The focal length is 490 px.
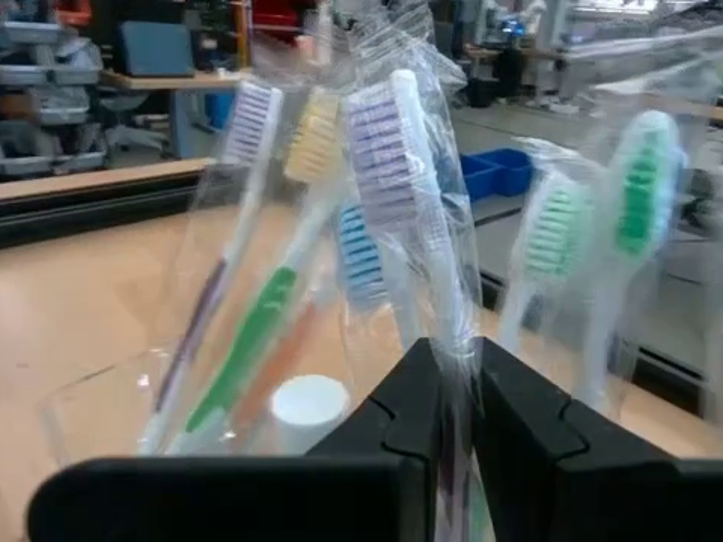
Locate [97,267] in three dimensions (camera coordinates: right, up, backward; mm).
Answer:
(-209, 3, -404)

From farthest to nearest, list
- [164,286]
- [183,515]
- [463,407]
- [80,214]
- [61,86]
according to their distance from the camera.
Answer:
[61,86] → [80,214] → [164,286] → [463,407] → [183,515]

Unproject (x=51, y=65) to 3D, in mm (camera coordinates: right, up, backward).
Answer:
(-1029, 686, -1710)

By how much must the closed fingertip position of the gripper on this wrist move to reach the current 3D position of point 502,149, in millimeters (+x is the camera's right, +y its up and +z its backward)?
(1096, 978, -3659)

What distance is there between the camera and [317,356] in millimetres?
313

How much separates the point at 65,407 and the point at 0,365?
0.062m

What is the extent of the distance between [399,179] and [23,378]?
0.280 m

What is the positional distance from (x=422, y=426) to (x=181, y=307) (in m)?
0.318

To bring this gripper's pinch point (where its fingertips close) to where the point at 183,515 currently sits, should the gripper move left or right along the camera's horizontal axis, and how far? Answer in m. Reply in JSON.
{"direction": "left", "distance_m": 0.033}

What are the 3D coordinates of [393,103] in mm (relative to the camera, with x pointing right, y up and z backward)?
(7, 35, -102)

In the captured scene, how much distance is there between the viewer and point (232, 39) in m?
2.380

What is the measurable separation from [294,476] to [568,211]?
0.112 meters

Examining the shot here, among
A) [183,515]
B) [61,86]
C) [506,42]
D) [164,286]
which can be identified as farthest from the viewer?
[506,42]

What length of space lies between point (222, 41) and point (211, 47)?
0.148 m

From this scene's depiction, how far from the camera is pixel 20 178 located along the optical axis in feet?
5.749

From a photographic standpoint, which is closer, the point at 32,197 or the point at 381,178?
the point at 381,178

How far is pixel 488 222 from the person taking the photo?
9.528ft

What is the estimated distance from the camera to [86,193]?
0.498m

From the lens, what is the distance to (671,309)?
2.053m

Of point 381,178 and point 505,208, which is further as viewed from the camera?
point 505,208

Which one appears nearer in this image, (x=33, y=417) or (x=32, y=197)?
(x=33, y=417)

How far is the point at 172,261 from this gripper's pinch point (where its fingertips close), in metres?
0.361

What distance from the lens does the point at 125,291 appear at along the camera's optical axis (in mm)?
374

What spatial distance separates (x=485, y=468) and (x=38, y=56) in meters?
2.070

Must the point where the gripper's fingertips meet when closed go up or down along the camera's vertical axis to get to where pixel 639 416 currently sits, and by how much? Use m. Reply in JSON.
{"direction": "down", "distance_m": 0.066}

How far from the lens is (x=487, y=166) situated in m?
3.395

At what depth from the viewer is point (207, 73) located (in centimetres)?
208.0
